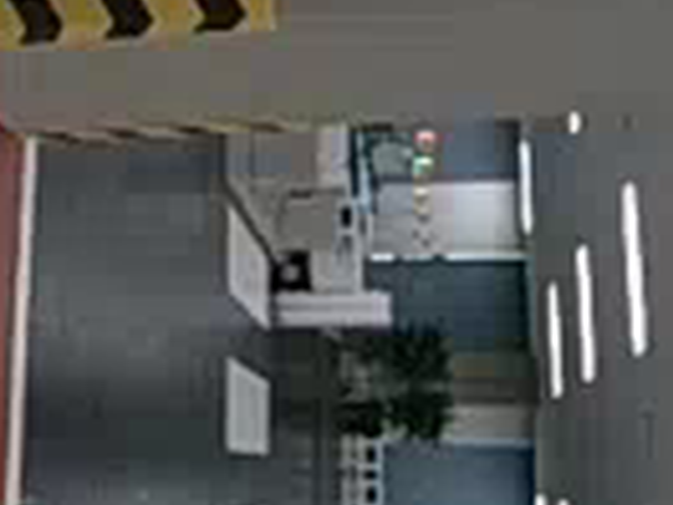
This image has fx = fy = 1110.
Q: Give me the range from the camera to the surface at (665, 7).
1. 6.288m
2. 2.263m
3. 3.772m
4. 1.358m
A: 2
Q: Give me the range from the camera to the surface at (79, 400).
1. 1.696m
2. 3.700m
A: 2
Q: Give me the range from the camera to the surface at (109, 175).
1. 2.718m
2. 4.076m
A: 2
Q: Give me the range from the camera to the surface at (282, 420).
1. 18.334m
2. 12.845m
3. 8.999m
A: 3
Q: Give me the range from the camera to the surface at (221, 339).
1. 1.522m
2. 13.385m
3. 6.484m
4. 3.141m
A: 3
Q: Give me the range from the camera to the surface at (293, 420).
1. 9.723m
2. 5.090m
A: 1
